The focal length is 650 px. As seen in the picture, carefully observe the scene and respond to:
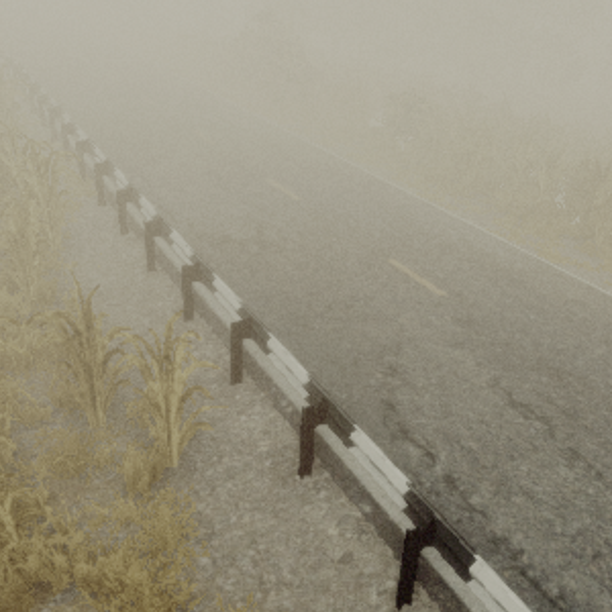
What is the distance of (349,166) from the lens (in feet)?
66.4

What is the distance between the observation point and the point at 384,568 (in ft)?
19.0

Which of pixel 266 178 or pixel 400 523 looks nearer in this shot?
pixel 400 523

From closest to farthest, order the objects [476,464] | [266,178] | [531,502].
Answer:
[531,502]
[476,464]
[266,178]

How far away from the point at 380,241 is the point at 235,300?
17.5 feet

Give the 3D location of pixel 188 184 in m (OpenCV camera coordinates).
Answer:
(-2.58, -2.77, 16.55)

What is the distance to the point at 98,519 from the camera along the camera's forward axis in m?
6.31

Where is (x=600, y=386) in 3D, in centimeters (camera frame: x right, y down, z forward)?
(412, 113, 848)

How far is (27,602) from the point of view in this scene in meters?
5.44

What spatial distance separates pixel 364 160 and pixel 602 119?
23.4 m

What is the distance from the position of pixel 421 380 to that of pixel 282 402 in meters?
1.85

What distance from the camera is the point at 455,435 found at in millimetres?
7421

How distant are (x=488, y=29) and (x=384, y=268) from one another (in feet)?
111

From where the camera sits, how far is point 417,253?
42.9 ft

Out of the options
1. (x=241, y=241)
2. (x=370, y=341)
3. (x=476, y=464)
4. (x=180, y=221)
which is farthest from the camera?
(x=180, y=221)

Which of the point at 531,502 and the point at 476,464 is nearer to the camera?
the point at 531,502

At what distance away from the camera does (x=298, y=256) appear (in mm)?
12569

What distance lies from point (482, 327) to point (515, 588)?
5266 mm

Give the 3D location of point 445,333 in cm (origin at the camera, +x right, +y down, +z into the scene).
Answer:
(217, 44, 981)

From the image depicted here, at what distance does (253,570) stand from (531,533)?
2.64m

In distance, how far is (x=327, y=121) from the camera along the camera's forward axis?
2637cm

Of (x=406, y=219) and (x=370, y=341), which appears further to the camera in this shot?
(x=406, y=219)

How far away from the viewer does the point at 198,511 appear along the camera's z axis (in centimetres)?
657
